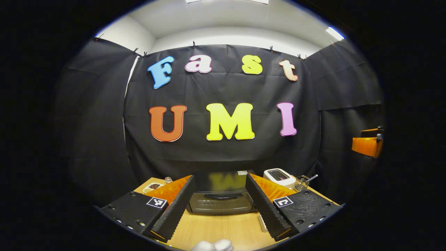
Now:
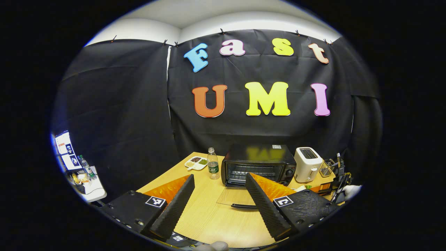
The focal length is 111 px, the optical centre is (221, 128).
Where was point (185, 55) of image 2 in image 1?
[149, 69]
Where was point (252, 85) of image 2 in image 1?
[214, 106]
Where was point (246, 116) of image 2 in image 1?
[207, 141]
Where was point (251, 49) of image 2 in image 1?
[218, 66]
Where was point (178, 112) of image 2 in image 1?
[133, 133]
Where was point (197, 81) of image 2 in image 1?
[155, 99]
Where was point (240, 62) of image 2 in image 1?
[204, 80]
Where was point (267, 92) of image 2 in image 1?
[230, 114]
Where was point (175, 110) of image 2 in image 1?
[130, 131]
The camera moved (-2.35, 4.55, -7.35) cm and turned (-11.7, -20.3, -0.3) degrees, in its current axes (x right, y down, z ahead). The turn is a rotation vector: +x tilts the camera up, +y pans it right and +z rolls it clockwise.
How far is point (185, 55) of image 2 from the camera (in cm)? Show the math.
Same point in image 1: (149, 69)
Lens distortion: too large to triangulate
Depth by eye: about 82.9 cm
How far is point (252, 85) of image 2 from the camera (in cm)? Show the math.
Same point in image 1: (214, 106)
Lens distortion: too large to triangulate
Depth by eye: about 76.6 cm
